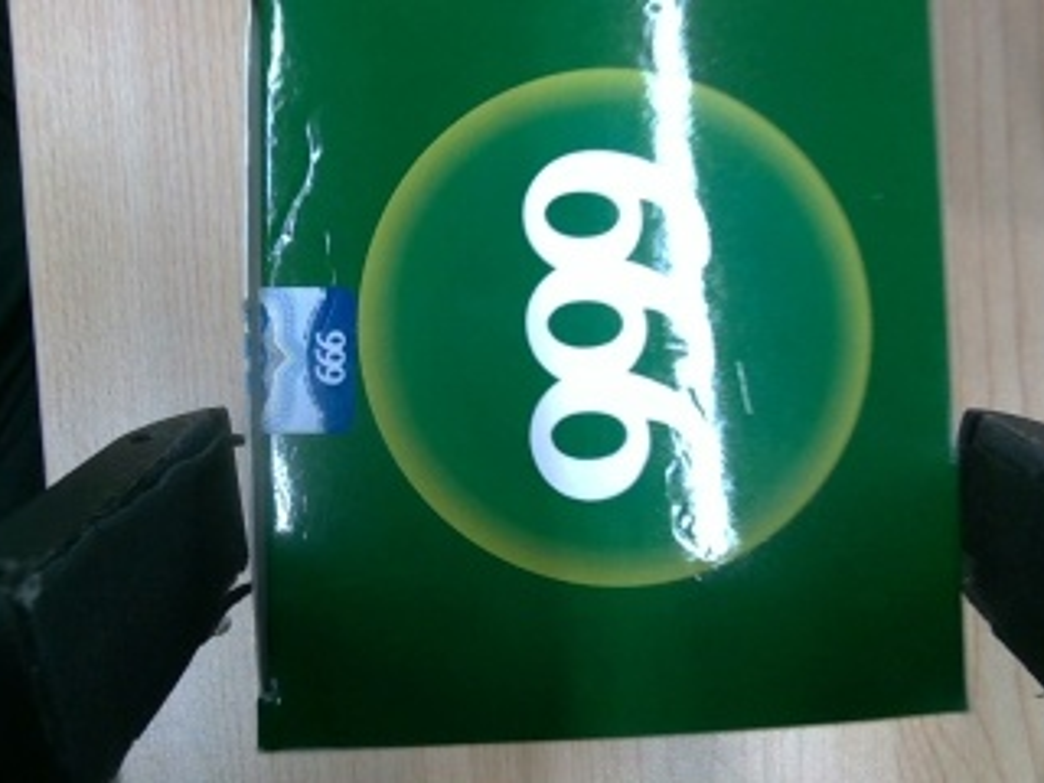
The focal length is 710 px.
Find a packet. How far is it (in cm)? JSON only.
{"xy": [605, 451], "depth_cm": 7.7}
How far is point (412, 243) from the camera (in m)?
0.078
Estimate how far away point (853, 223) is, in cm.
7.7
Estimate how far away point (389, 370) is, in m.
0.078
